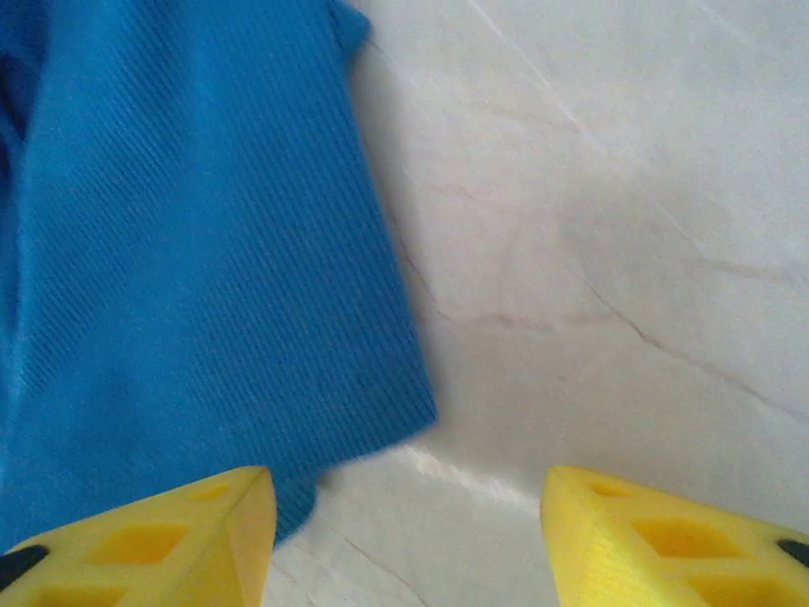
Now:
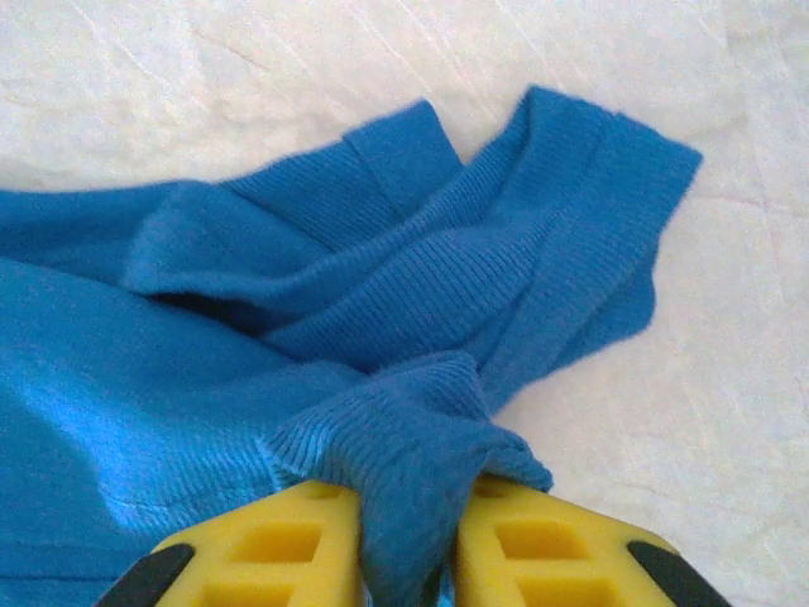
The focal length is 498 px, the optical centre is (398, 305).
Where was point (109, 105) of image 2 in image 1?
out of view
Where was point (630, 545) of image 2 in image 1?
on the gripper
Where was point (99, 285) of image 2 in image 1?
out of view
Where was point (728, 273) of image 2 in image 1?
out of view
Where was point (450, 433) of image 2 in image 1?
moved
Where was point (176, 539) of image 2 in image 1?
on the gripper
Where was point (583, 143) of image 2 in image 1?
out of view
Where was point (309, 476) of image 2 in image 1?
moved
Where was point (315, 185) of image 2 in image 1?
out of view
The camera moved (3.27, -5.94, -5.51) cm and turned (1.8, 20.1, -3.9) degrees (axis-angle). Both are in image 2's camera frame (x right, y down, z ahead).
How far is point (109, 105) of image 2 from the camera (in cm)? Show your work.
Same point in image 1: out of view, so can't triangulate
Depth ≈ 15.1 cm
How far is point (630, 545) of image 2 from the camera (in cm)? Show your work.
Same point in image 1: it moves with the camera, so can't triangulate
Depth ≈ 6.2 cm
